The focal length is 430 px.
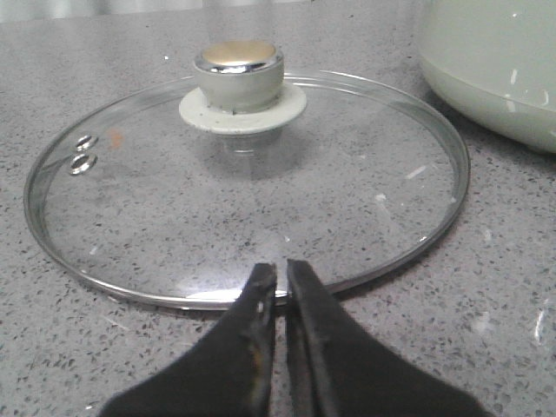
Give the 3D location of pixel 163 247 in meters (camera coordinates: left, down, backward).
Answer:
(0.053, 0.026, -0.197)

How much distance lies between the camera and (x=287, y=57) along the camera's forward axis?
0.411m

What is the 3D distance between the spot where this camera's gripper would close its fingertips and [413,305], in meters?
0.071

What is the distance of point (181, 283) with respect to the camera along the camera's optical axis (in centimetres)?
17.9

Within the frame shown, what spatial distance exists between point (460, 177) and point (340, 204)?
6.7 cm

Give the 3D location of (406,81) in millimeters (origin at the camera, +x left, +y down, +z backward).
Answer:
(-103, -88, -346)

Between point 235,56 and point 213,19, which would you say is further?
point 213,19

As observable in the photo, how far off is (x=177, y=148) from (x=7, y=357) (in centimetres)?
15.1

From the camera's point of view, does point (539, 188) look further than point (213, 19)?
No

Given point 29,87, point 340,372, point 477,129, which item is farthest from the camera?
point 29,87

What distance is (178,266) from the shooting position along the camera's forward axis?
0.187 meters

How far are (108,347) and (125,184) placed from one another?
10.7cm

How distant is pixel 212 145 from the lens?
0.274 m

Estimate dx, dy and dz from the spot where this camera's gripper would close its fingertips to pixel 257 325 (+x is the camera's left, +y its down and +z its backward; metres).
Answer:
(0.003, -0.008, 0.037)

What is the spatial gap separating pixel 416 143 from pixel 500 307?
124mm

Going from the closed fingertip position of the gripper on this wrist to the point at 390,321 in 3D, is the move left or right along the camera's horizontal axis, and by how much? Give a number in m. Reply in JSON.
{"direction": "right", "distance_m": 0.042}

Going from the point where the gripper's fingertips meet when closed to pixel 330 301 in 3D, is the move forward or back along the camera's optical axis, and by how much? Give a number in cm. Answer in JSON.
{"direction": "back", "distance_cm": 2.7}

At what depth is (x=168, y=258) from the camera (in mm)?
191

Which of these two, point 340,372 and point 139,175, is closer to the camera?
point 340,372

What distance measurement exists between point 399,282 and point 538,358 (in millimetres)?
51

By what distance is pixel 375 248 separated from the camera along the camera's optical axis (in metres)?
0.190

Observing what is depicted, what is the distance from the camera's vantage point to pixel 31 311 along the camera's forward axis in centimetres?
17.1

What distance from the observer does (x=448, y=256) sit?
18.3 centimetres

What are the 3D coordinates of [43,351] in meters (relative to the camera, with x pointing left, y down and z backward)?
(0.085, 0.058, -0.156)

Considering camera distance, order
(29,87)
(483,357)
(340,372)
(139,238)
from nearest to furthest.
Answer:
1. (340,372)
2. (483,357)
3. (139,238)
4. (29,87)

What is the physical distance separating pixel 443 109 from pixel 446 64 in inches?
2.20

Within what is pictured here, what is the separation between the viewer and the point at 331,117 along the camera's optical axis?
29.8cm
